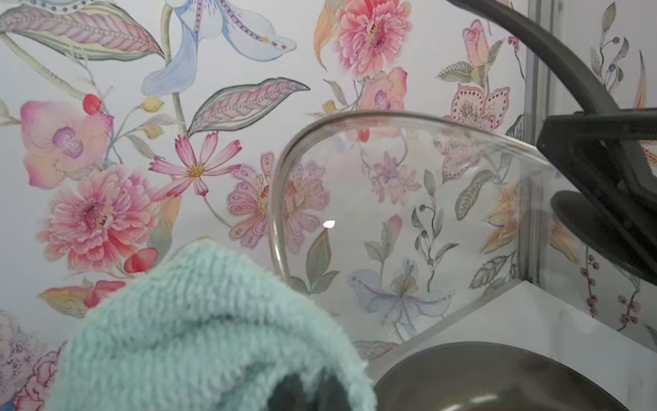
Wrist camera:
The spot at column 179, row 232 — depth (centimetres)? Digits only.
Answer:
51.0
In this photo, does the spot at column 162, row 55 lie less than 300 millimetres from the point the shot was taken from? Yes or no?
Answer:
no
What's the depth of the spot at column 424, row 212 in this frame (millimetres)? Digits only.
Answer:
715
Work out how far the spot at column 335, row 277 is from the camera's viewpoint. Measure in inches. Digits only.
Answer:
26.0
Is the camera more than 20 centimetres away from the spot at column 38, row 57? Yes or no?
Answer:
yes
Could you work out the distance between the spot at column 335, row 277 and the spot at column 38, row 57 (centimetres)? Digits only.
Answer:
46.7
